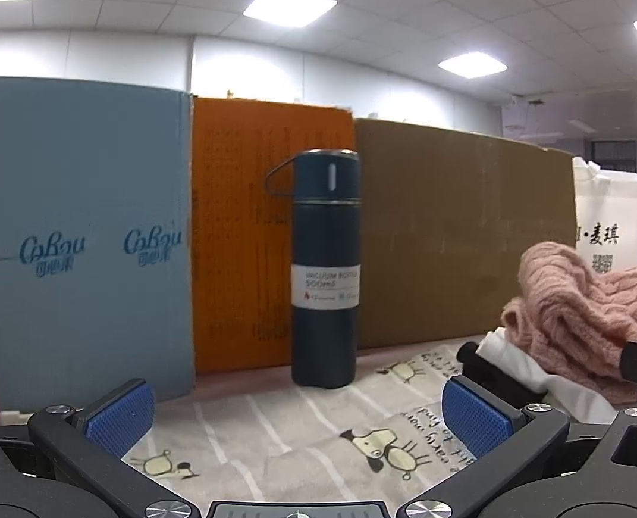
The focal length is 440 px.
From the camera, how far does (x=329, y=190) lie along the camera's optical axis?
39.1 cm

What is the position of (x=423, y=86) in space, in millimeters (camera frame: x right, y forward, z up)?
(1310, 5110, 2131)

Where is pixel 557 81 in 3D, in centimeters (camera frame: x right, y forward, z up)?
(285.8, 446.0, 212.6)

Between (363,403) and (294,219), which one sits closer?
(363,403)

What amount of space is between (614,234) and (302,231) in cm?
64.6

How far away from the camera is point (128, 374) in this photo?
33.5 centimetres

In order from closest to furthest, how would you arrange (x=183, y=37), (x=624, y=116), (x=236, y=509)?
(x=236, y=509) → (x=183, y=37) → (x=624, y=116)

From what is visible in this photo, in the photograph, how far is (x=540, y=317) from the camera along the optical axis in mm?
291

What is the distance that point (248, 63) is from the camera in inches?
157.26

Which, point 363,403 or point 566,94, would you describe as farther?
point 566,94

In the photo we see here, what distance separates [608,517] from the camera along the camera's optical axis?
0.166 ft

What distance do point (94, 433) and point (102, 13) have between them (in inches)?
157.16

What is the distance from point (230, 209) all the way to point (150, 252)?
0.114 meters

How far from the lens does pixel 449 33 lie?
363.6cm

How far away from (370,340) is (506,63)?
4732 millimetres

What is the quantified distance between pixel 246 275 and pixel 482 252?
0.321m

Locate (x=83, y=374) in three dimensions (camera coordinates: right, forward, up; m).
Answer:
(-0.184, 0.306, -0.090)

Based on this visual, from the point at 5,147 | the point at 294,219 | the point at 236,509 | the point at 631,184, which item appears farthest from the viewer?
the point at 631,184

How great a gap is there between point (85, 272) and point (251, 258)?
0.181 metres

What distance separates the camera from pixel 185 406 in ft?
1.116

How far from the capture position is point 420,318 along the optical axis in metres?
0.545

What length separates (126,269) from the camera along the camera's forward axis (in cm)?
33.3

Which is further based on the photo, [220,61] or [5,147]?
[220,61]
